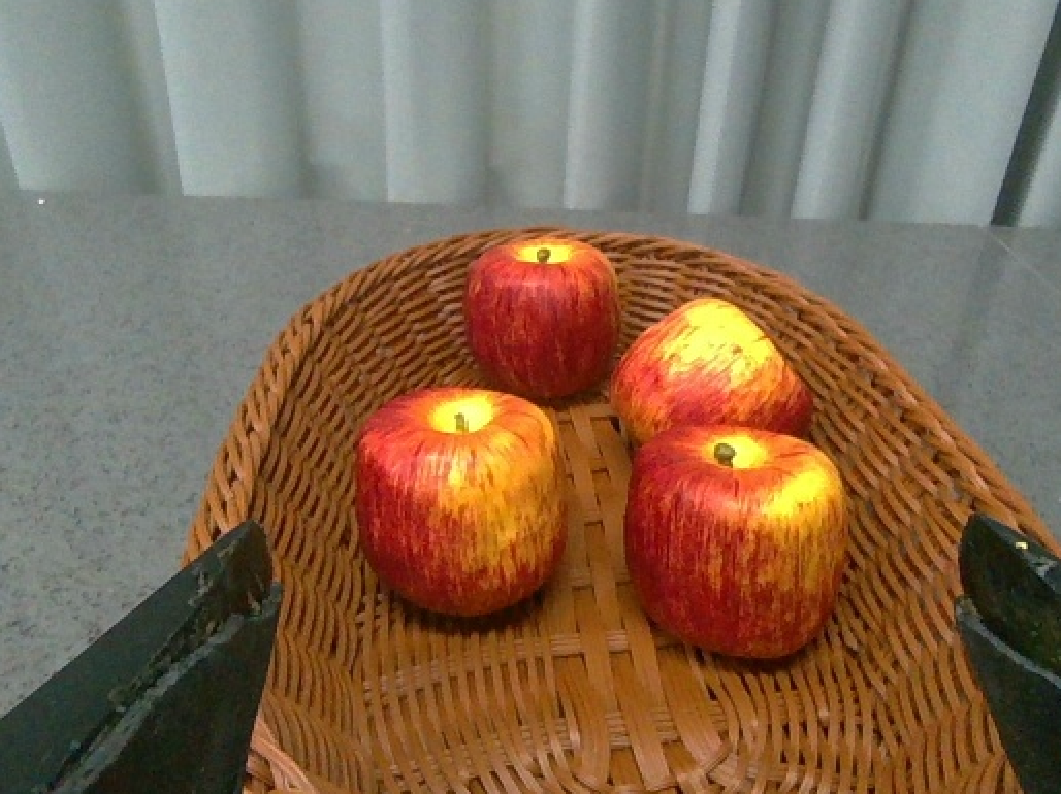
In reality, the apple located at (735, 524) is 64 millimetres wide.
The apple located at (735, 524) is at a depth of 227 millimetres.
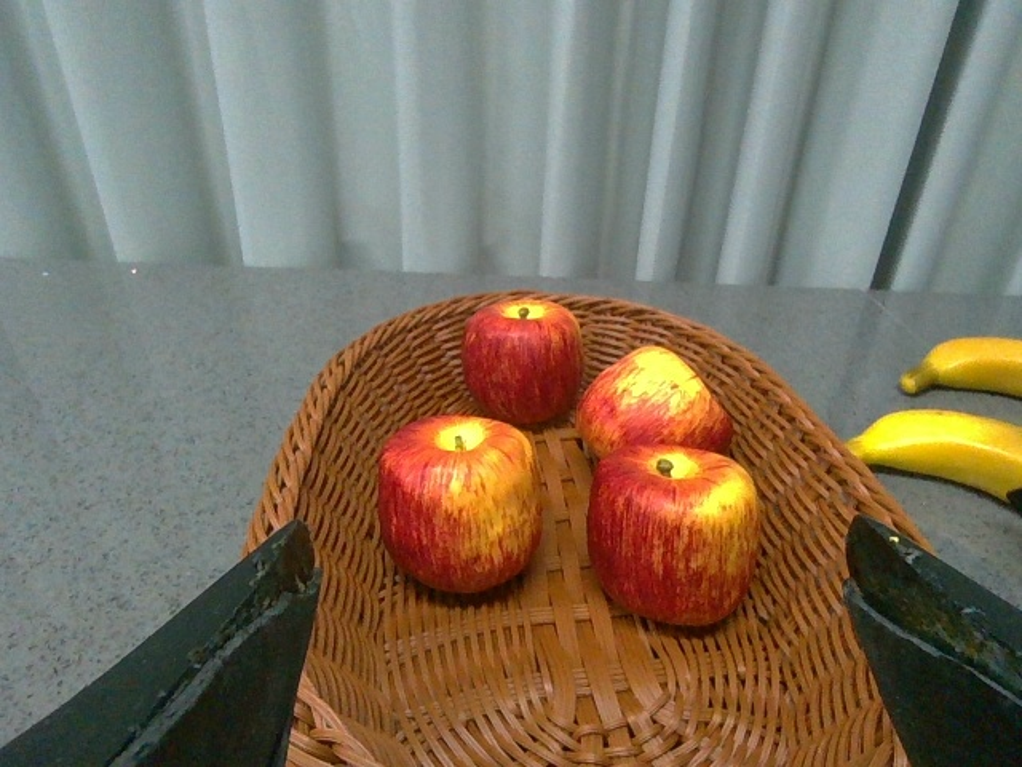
The apple located at (673, 534) is at a depth of 226 millimetres.
